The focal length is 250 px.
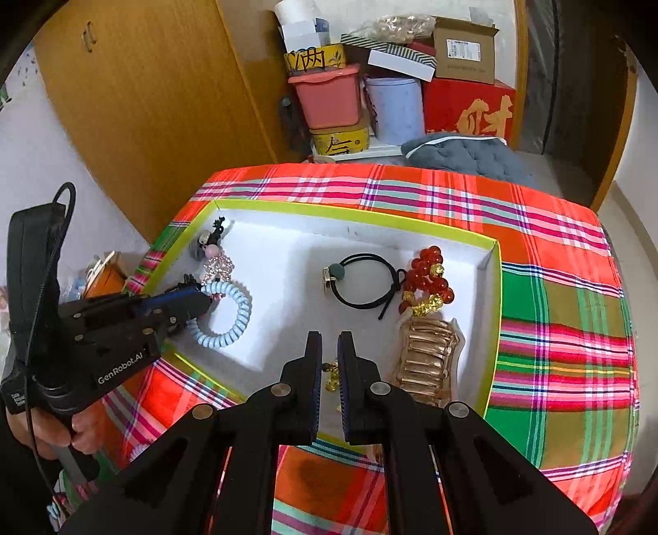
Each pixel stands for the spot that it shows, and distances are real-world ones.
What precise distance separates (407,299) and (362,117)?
826mm

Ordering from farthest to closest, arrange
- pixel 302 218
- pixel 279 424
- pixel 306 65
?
pixel 306 65 → pixel 302 218 → pixel 279 424

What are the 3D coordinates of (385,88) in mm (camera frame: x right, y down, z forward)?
(187, -608, 638)

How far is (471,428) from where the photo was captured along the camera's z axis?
53mm

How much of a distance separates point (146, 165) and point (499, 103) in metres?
1.305

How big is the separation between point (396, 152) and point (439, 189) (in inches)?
26.22

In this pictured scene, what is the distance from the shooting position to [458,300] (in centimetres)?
16.6

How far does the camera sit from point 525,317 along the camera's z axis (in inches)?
5.71

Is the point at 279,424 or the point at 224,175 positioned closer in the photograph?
the point at 279,424

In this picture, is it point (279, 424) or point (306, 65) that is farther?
point (306, 65)

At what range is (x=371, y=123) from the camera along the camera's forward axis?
81.0cm

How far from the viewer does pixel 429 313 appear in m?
0.158

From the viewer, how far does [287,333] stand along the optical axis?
17.9cm

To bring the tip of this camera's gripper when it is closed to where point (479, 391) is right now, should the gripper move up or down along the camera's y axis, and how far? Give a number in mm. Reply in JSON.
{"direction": "down", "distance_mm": 27}

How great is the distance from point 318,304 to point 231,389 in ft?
0.300

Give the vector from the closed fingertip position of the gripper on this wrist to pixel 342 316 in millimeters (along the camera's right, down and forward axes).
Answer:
(10, -8, 49)

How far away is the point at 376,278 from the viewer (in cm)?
19.0

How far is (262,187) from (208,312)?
0.583 ft

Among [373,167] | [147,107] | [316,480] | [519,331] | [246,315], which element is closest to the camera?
[316,480]

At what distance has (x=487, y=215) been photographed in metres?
0.206

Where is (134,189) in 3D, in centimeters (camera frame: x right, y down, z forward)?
(-74.4, -33.5, 72.3)

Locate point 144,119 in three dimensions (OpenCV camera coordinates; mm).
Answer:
(-533, -459, 482)

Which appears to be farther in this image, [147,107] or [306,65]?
[306,65]

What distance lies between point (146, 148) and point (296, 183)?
2.220 ft

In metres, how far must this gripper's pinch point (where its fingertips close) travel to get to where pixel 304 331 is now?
0.051

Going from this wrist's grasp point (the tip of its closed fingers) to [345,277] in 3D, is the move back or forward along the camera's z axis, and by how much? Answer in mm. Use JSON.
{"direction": "forward", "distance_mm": 66}

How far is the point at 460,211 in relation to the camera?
0.704 ft
